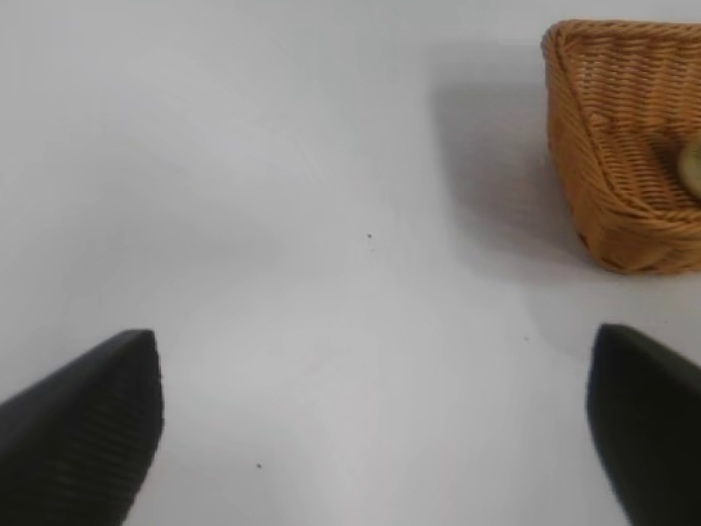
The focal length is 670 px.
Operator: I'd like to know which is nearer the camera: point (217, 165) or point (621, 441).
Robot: point (621, 441)
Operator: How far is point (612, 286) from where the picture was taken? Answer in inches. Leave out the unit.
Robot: 17.1
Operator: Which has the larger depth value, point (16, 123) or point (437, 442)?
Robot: point (16, 123)
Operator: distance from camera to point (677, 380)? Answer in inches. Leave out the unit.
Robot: 3.7
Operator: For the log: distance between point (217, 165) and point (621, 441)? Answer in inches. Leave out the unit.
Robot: 16.4
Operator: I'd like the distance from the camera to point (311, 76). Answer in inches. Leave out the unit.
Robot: 21.9
